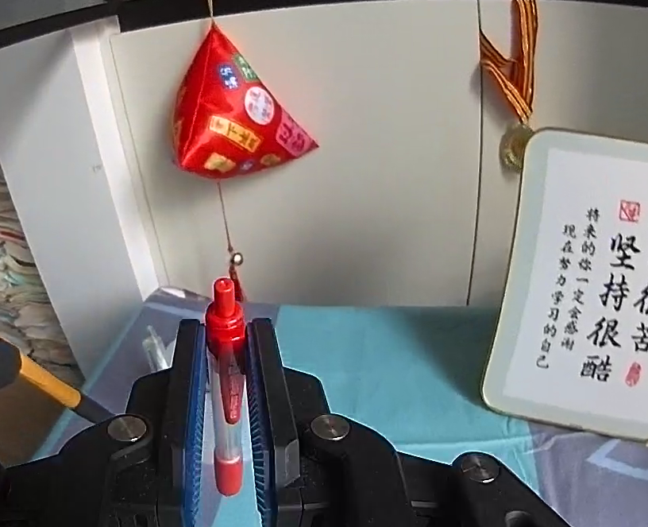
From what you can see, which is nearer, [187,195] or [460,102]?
[460,102]

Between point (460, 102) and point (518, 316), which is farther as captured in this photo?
point (460, 102)

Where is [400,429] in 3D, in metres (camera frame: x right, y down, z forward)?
(0.070, 0.142, 0.402)

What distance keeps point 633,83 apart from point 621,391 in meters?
0.42

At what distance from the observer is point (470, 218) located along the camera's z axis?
0.69 metres

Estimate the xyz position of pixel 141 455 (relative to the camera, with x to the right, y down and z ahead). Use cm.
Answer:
(-2.9, 3.3, 7.4)

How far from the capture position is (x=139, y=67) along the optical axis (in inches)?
24.72

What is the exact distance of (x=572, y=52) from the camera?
0.54m

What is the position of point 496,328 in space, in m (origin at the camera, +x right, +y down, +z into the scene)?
(0.148, 0.057, 0.398)

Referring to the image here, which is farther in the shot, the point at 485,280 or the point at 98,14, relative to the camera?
the point at 485,280

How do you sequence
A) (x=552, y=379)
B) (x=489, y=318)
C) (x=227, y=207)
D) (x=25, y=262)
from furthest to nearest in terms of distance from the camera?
(x=25, y=262) > (x=227, y=207) > (x=489, y=318) > (x=552, y=379)

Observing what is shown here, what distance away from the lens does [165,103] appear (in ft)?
2.15

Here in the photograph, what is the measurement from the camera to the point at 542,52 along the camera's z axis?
544 millimetres

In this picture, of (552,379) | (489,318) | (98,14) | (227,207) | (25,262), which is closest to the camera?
(552,379)

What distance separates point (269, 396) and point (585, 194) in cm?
35.3

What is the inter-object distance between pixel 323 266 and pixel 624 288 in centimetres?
49.4

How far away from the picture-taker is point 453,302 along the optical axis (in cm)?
77.4

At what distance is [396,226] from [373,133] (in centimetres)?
14.4

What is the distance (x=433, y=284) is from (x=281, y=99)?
36.5 cm

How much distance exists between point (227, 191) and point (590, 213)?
0.52m

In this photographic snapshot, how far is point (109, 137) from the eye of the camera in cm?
66.6

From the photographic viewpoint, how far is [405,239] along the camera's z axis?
724 millimetres

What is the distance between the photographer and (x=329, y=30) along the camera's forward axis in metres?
0.57
